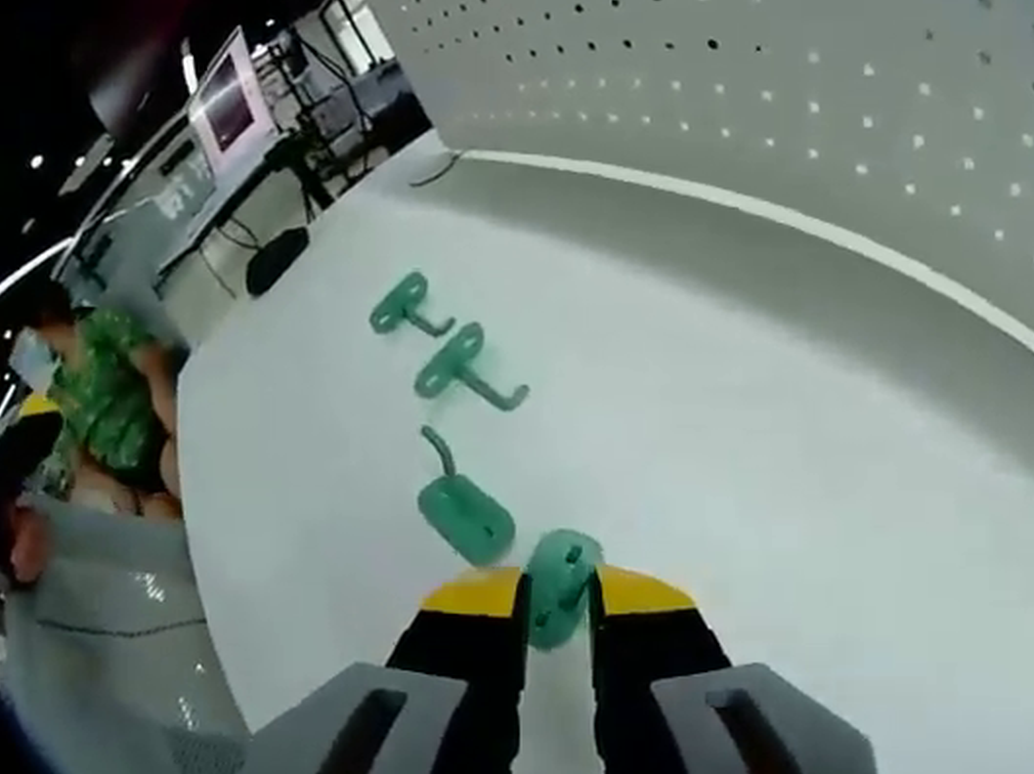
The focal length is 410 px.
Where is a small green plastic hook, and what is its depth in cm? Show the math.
Location: (448, 364)
Endpoints: (439, 349), (497, 407)
Size in the image = sqrt((497 - 439)**2 + (407 - 349)**2) = 82 px
Real size ~ 3.9 cm
Depth = focal length * real size / size in the image = 410 * 3.9 / 82 = 19.5 cm
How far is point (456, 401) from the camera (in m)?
0.20
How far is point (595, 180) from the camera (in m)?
0.27
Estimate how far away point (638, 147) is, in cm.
23.4
